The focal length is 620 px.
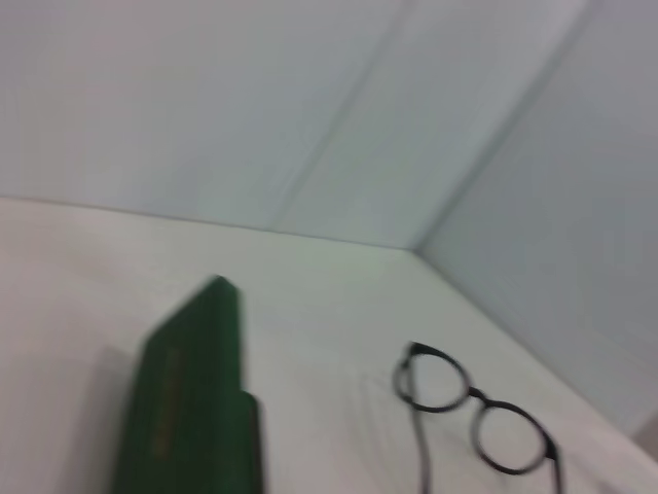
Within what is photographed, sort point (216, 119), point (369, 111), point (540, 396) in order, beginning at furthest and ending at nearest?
point (540, 396) > point (369, 111) > point (216, 119)

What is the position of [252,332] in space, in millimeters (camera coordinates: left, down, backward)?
(53, 63, -472)

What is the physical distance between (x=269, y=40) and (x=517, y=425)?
1.437 feet

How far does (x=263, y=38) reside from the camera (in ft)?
1.583

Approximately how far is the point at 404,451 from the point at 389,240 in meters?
0.473

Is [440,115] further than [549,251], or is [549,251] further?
[549,251]

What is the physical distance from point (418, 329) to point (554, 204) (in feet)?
1.087

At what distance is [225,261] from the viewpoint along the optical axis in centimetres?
54.7

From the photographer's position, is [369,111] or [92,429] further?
[369,111]

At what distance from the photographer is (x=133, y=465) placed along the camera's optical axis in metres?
0.269

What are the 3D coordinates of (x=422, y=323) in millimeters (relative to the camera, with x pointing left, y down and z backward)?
(-115, 85, -721)

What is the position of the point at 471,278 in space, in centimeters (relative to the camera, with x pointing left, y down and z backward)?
(-22.6, 4.3, -95.0)

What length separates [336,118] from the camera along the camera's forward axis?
61.6 cm

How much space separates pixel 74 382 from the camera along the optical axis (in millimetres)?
323

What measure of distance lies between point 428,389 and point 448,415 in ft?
0.102

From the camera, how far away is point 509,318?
917 millimetres

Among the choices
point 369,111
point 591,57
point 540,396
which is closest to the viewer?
point 369,111

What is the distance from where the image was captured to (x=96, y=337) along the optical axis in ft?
1.190

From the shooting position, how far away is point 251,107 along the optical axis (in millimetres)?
524

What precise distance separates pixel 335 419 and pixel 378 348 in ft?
0.508

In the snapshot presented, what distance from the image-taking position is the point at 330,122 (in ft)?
2.012

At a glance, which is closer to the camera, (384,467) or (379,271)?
(384,467)

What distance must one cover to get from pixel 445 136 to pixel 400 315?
25.1 cm
